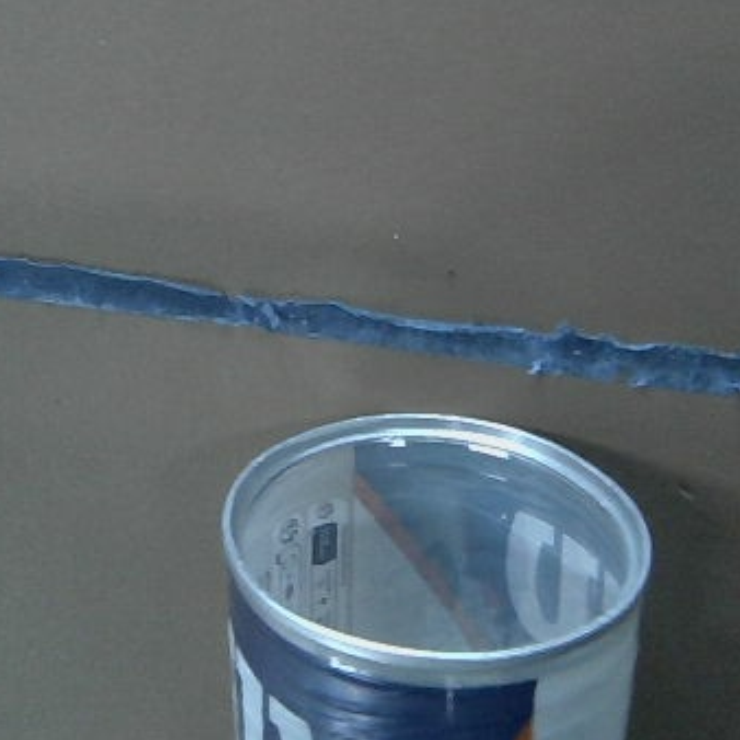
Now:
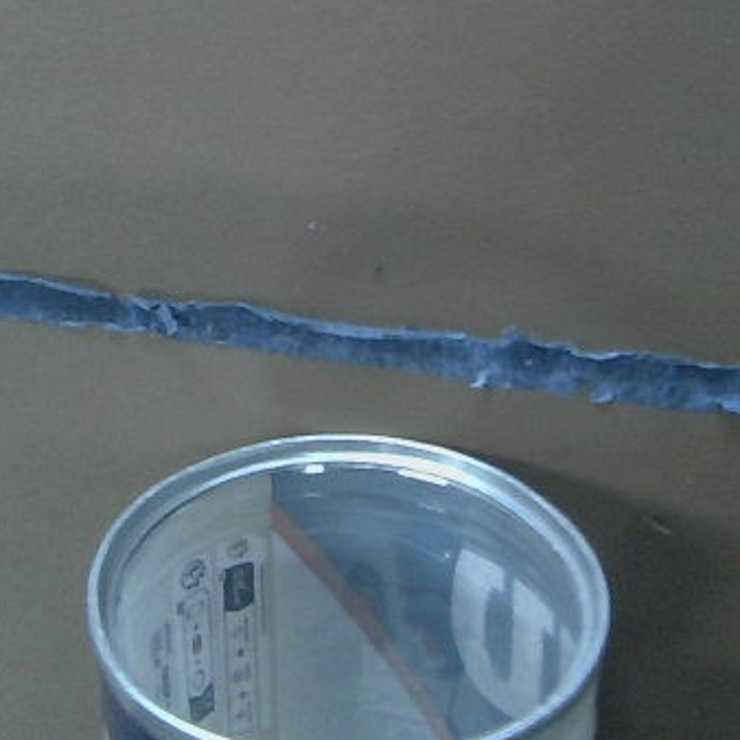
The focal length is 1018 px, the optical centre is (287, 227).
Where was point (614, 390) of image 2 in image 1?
[648, 377]
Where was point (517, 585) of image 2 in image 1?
[566, 540]
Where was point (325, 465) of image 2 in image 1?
[404, 439]
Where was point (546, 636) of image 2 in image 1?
[591, 580]
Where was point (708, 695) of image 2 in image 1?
[725, 641]
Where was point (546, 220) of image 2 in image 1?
[594, 234]
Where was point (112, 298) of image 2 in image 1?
[222, 297]
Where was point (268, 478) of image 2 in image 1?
[352, 450]
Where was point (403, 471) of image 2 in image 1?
[470, 445]
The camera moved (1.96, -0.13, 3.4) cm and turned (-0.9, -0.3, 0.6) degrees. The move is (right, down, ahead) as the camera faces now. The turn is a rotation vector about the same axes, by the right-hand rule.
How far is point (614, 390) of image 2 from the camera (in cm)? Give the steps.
In image 1: (648, 377)
Lens distortion: small
With the camera's turn undone = (648, 377) rotated by (0.9, 0.3, -0.6) degrees = (655, 357)
Disparity in x = 655 − 614 = 41 px
Pixels from centre = 655 − 287 = 368 px
Depth = (focal length × move right − pixels from centre × move ahead) ÷ disparity = (1018 × 1.96 − 368 × 3.4) ÷ 41 = (1995.28 − 1251.2) ÷ 41 = 744.08 ÷ 41 = 18.1 cm
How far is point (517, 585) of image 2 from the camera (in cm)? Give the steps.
In image 1: (566, 540)
Lens distortion: small
With the camera's turn undone = (566, 540) rotated by (0.9, 0.3, -0.6) degrees = (574, 520)
Disparity in y = 520 − 585 = -65 px
Pixels from centre = 520 − 227 = 293 px
Depth = (focal length × move down − pixels from centre × move ahead) ÷ disparity = (1018 × (-0.13) − 293 × 3.4) ÷ (-65) = (-132.34 − 996.2) ÷ (-65) = -1128.54 ÷ (-65) = 17.4 cm
